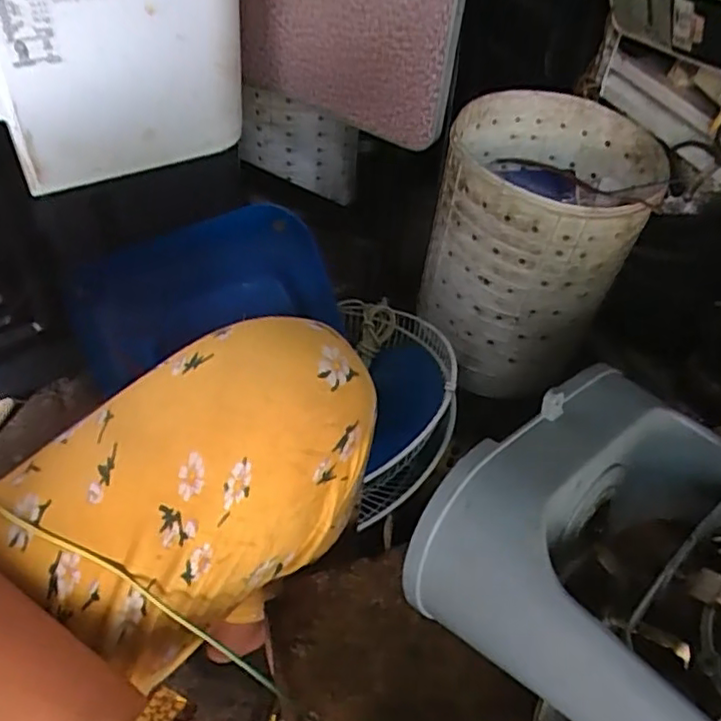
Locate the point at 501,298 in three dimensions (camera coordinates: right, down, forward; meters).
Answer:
(0.178, -0.078, 0.779)

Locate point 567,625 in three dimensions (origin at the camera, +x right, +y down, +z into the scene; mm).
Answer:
(96, 123, 287)

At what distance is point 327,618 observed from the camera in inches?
15.58

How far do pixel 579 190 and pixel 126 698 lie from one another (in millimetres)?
722

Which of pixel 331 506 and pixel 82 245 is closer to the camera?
pixel 331 506

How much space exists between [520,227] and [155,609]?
548 mm

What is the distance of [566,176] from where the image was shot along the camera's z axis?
30.40 inches

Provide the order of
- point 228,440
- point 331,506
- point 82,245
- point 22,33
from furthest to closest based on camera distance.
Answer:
point 82,245, point 22,33, point 331,506, point 228,440

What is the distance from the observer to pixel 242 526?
321mm

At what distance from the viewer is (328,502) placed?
35.3 centimetres

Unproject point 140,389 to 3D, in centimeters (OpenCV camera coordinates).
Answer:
(-11.9, 1.6, 33.5)

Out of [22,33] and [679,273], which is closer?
[22,33]

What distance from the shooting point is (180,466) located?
1.011ft

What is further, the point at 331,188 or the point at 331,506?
the point at 331,188

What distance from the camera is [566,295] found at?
756 mm

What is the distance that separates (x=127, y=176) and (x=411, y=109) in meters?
0.34

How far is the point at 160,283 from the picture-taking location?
703mm

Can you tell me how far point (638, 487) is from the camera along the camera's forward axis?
410mm

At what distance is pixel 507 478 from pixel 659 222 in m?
0.70

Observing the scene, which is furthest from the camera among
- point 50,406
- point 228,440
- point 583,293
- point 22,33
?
point 50,406

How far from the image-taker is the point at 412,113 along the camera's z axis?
0.75m

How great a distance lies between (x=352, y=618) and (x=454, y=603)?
0.332 feet

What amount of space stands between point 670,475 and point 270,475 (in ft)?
0.85
